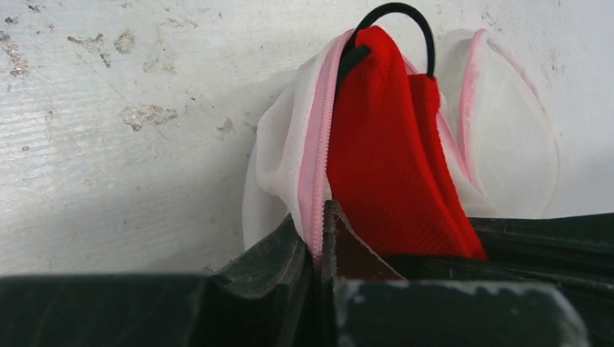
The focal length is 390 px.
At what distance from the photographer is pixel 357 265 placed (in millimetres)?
83

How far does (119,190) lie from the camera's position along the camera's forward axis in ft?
0.550

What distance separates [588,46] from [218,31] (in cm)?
42.9

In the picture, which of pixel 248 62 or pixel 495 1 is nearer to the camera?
pixel 248 62

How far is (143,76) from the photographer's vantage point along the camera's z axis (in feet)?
0.570

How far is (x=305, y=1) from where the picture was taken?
219 millimetres

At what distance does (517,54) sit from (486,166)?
0.383ft

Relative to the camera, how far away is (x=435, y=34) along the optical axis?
0.276 meters

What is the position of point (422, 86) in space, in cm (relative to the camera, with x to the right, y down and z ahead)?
(3.8, -2.9, 12.7)

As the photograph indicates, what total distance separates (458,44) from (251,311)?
0.967ft

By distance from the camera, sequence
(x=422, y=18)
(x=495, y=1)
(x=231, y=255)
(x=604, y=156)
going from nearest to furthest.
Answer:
(x=231, y=255), (x=422, y=18), (x=495, y=1), (x=604, y=156)

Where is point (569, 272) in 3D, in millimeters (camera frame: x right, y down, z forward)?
(81, 30, 115)

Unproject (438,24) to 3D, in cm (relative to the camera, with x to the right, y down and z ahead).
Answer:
(9.7, -10.9, 27.8)

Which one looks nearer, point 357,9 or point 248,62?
point 248,62

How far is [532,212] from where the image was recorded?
1.098 ft

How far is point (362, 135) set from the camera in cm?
13.1

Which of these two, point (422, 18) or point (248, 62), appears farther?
point (422, 18)

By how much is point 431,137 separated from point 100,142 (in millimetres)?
130

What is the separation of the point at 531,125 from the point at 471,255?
0.872 ft

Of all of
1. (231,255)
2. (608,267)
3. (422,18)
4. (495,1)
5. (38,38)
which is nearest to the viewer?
(608,267)

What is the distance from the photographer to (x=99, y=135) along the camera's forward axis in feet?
0.541

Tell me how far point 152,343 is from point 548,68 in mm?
428

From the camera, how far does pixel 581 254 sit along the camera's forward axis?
0.114m
